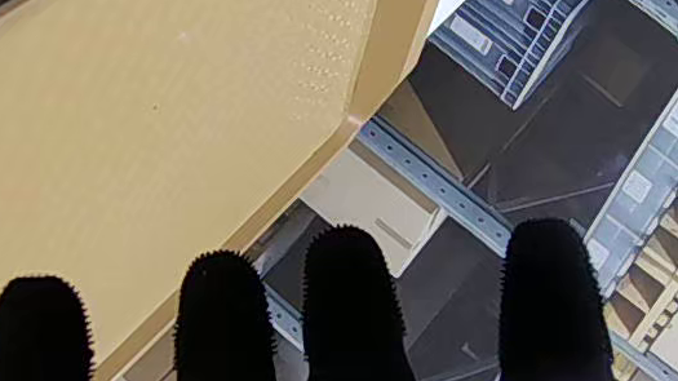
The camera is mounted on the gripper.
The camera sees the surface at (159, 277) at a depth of 387 mm.
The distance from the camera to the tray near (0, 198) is 227 mm.
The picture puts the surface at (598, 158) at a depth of 736 mm.
